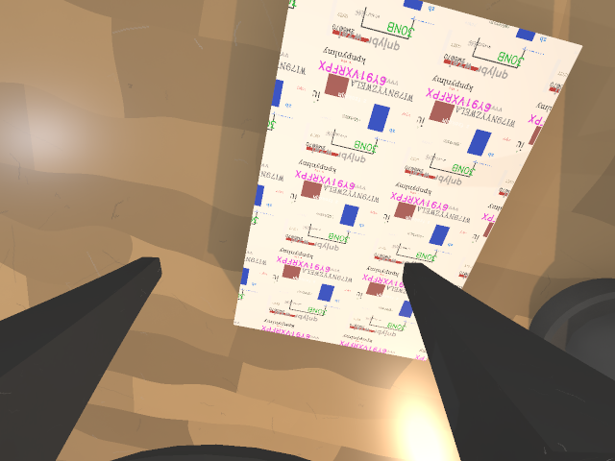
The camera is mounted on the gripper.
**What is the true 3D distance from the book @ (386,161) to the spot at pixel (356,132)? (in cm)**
About 2.4 cm, straight-line.

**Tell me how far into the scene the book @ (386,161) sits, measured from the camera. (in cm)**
It's roughly 19.2 cm from the lens.

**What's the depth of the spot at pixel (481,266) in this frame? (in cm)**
24.8 cm, roughly.

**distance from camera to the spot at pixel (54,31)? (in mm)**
The depth is 190 mm.

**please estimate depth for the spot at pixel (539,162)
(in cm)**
21.6 cm.

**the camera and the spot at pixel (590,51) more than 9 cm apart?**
yes

